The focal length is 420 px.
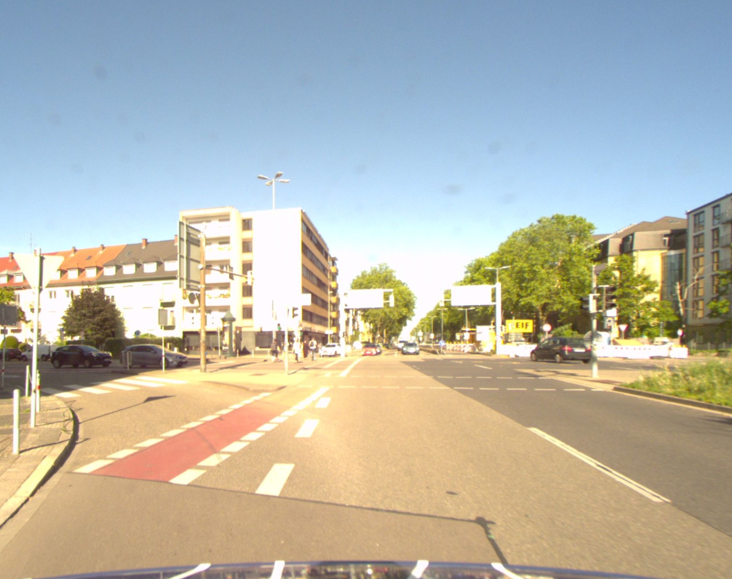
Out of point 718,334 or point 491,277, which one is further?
point 491,277

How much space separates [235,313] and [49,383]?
33.8m

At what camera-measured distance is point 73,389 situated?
1382 cm

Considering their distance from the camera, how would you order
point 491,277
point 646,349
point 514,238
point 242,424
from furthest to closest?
point 491,277
point 514,238
point 646,349
point 242,424

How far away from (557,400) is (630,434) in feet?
13.3

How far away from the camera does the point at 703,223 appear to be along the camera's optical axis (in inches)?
2546

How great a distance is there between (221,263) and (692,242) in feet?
201

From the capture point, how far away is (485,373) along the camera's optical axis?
21.2 m

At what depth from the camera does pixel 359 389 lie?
14233mm

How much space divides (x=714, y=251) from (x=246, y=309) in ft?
189

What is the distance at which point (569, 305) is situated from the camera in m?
68.0

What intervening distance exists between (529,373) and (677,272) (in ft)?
196

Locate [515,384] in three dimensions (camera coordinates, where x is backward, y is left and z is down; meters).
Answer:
(-16.10, -5.03, 3.43)

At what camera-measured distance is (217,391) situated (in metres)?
12.9

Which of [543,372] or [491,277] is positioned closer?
[543,372]

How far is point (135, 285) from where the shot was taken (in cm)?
5170

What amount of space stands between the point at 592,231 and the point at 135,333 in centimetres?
6642

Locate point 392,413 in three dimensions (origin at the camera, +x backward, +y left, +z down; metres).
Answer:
(-9.57, -0.50, 2.80)

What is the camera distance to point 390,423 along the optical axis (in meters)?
8.47

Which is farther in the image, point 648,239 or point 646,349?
point 648,239

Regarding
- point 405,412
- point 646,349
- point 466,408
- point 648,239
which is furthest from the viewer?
point 648,239

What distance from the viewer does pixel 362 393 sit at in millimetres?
13076

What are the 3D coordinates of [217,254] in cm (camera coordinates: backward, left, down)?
(-5014, 1843, -438)
